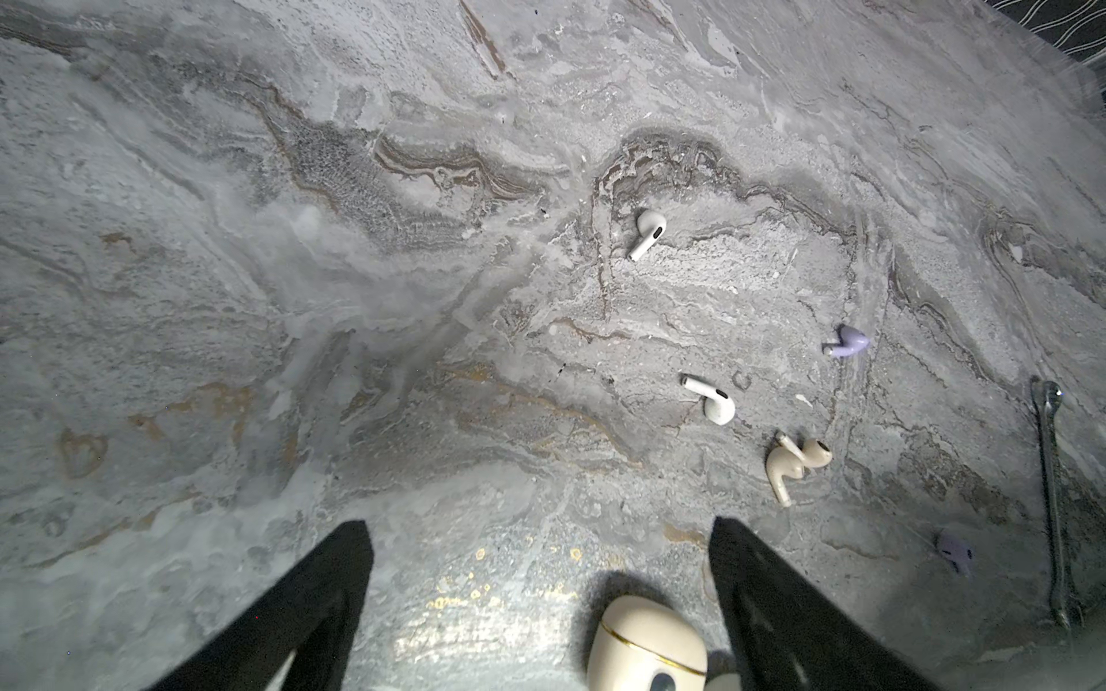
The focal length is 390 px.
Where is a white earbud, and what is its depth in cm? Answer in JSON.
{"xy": [720, 409], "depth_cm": 21.5}
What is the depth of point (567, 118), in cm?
23.1
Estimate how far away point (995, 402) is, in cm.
31.6
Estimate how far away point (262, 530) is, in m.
0.15
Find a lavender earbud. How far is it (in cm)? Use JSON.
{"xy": [854, 341], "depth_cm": 26.6}
